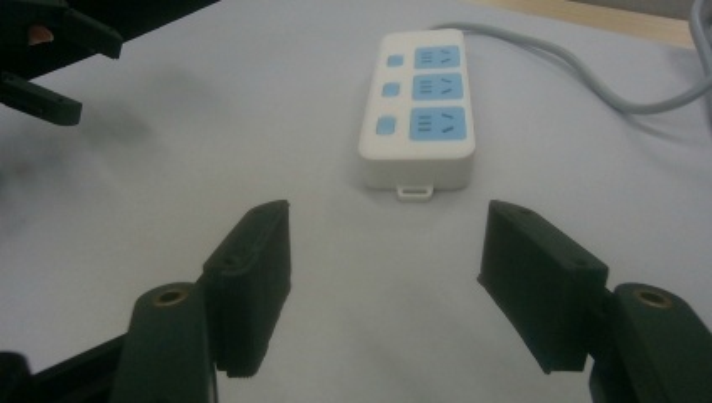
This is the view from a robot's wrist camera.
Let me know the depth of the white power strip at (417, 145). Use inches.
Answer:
about 8.7 inches
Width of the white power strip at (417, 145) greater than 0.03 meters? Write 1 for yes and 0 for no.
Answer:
1
